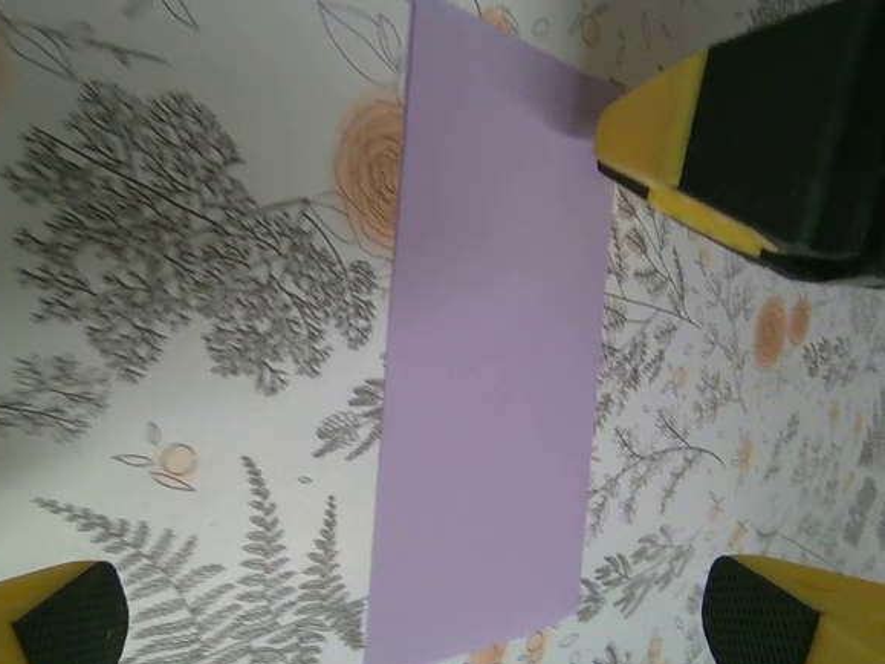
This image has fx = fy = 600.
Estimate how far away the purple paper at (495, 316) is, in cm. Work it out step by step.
Actual size: about 19.9 cm
Endpoints: (470, 651), (517, 41)
Size in the image = sqrt((517 - 470)^2 + (651 - 41)^2) = 612 px
Distance = focal length * actual size / size in the image = 600 * 19.9 / 612 = 19.5 cm
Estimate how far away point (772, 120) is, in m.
0.15
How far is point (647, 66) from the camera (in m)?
0.22
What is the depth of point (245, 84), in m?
0.13
